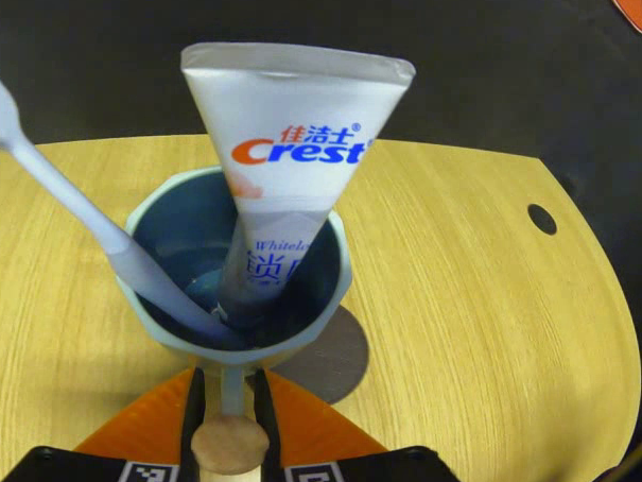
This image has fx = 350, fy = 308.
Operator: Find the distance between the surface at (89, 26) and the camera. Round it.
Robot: 0.18 m.
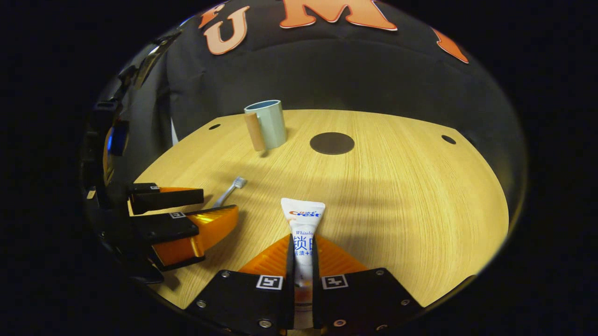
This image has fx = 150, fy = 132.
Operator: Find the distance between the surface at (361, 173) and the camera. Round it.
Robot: 0.22 m.
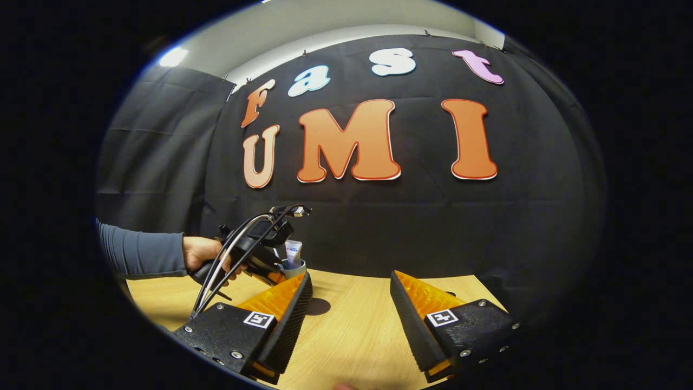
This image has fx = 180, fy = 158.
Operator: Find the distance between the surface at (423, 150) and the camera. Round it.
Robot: 0.43 m.
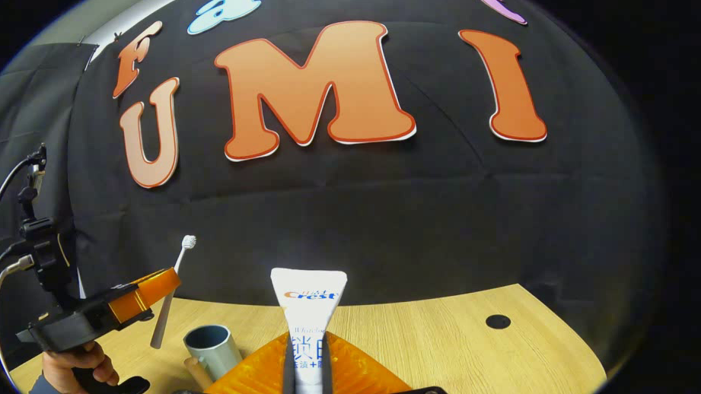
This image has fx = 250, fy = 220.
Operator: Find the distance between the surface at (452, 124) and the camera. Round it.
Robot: 0.39 m.
